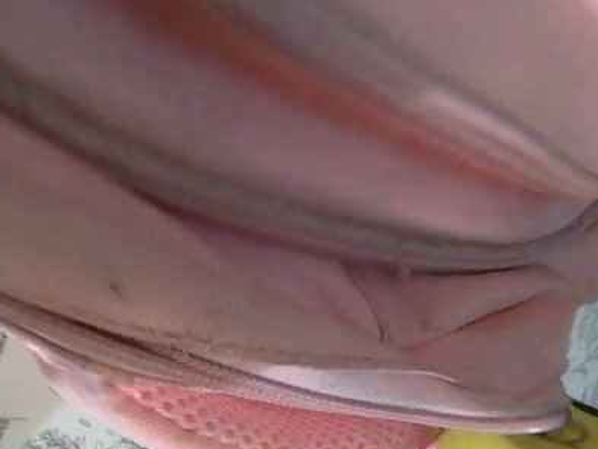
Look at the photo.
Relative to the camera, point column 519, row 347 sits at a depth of 0.139 metres.
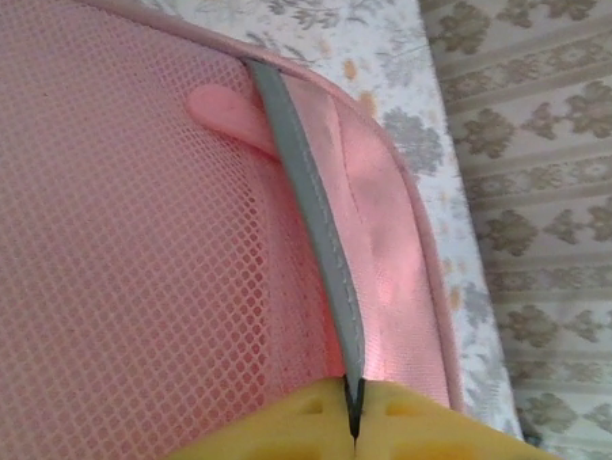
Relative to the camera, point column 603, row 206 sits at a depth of 0.632 metres.
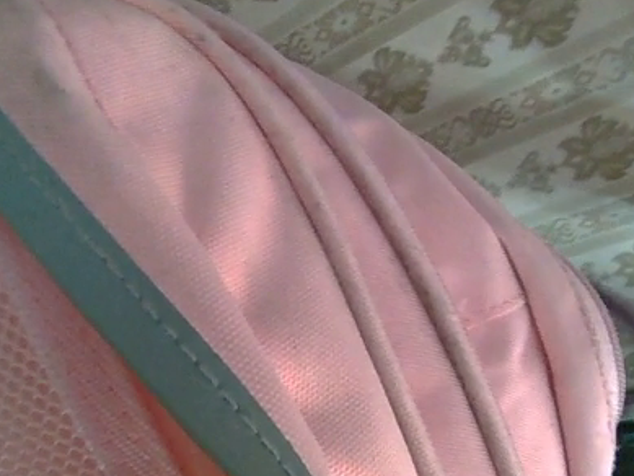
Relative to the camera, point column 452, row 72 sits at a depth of 0.579 metres.
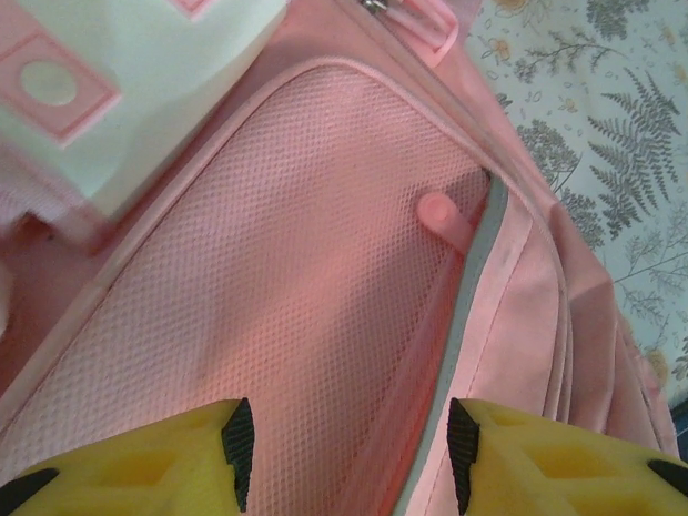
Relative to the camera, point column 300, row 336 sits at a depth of 0.130 metres.
